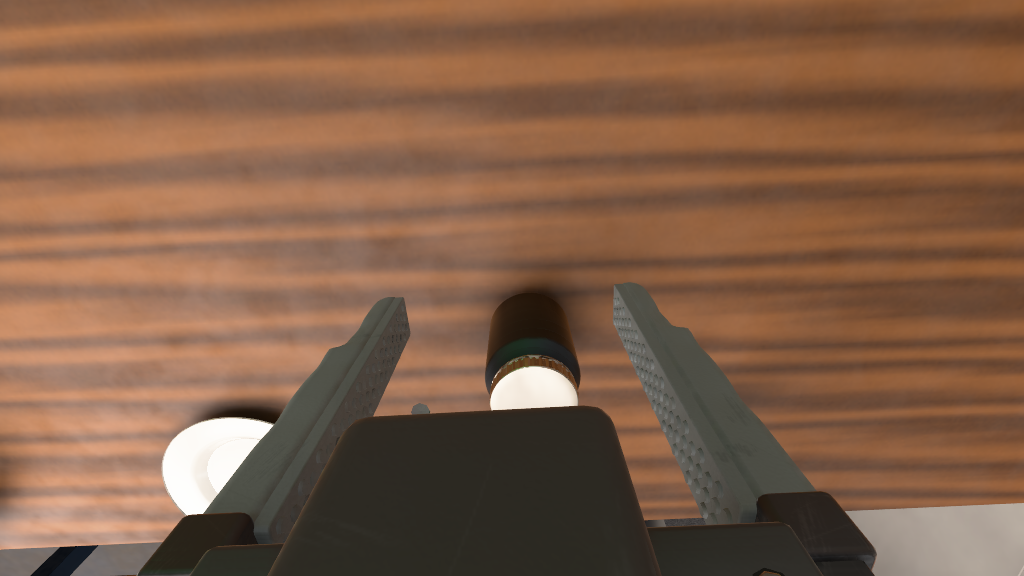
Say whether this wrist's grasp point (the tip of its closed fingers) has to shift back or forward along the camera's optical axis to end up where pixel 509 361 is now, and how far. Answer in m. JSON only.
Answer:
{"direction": "forward", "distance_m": 0.144}

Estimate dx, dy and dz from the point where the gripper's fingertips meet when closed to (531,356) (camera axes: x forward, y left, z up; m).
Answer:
(0.141, -0.015, -0.041)

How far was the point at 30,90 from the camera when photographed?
34.0cm

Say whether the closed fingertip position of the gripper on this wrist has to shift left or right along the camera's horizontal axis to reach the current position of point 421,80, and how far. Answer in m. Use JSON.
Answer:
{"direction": "left", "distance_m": 0.070}

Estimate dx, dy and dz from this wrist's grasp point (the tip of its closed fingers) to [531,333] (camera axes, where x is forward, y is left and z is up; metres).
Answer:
(0.159, -0.016, -0.026)

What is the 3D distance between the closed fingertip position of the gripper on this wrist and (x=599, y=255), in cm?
24.0

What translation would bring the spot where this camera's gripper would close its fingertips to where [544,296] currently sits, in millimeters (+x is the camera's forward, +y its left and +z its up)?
(230, -31, 1)

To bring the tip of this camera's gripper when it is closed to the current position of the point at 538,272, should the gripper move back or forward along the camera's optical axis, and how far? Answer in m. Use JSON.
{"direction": "forward", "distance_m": 0.230}

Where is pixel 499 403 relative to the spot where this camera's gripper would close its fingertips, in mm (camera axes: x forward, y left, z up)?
(141, 8, -75)

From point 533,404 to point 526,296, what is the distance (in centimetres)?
11.3

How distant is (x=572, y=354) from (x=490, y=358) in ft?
0.21

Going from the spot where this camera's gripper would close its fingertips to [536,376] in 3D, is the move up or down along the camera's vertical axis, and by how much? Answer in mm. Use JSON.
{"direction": "down", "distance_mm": 54}

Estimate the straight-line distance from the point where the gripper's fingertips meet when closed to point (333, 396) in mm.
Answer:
77

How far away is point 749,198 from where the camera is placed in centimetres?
37.1

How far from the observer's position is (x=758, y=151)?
1.166 feet

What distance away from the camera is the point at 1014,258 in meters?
0.39

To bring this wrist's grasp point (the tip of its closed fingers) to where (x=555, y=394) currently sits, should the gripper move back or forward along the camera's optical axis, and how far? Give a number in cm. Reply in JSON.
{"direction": "forward", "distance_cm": 13.7}

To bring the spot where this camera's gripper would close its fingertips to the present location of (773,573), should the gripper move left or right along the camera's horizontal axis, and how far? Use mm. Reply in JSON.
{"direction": "right", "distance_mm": 32}

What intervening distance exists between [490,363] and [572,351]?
0.07 metres

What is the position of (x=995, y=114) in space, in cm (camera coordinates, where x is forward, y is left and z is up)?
(34.4, -38.9, 14.0)
